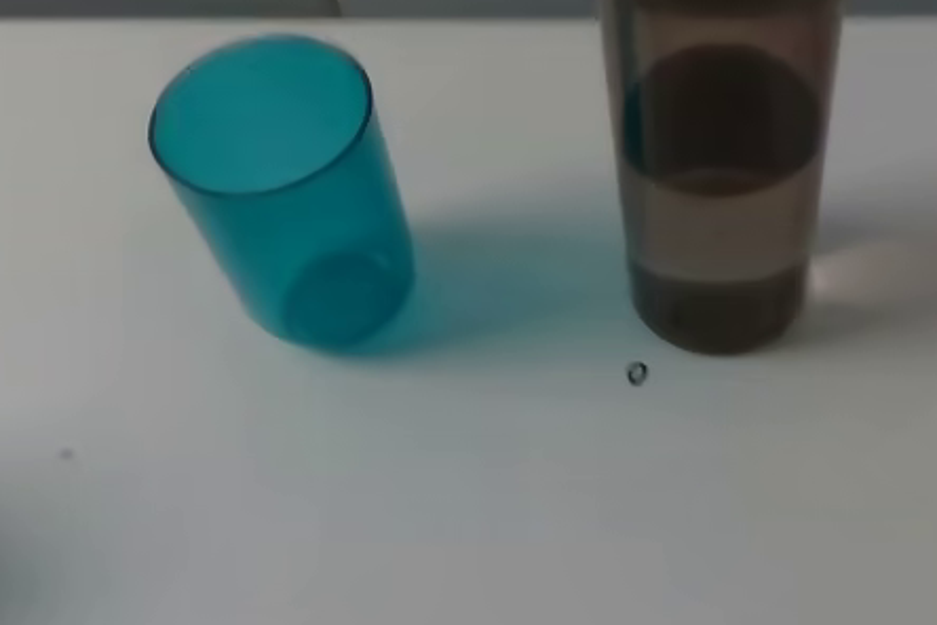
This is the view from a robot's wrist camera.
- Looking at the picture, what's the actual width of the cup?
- 65 millimetres
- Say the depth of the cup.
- 437 millimetres
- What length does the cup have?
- 108 millimetres
